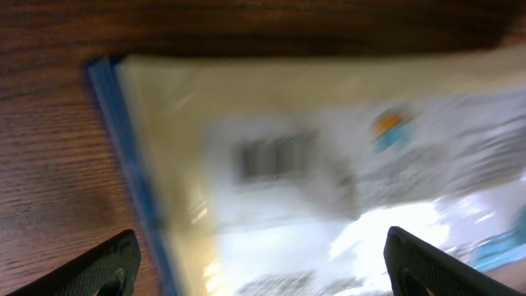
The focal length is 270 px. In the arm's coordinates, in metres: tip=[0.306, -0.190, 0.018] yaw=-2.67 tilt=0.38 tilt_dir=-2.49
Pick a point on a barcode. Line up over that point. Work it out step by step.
Barcode: at (274, 159)
Going straight down, the gripper lands at: (237, 198)
Gap right in the picture ~ 0.018 m
Gap up in the picture ~ 0.017 m
Picture right, in the arm's axes = (cos(yaw), sin(yaw)) = (cos(-2.67), sin(-2.67)) = (-0.891, -0.454)
Picture up, in the arm's axes = (-sin(yaw), cos(yaw)) = (0.454, -0.891)
Move = gap right * picture right + gap up * picture up = 0.018 * (-0.891, -0.454) + 0.017 * (0.454, -0.891) = (-0.008, -0.023) m
New position = tip + move = (0.306, -0.190) + (-0.008, -0.023) = (0.298, -0.213) m
Distance to move = sqrt((-0.008)**2 + (-0.023)**2) = 0.024 m
Already lined up (within 0.02 m)? 0.024 >= 0.02, so no
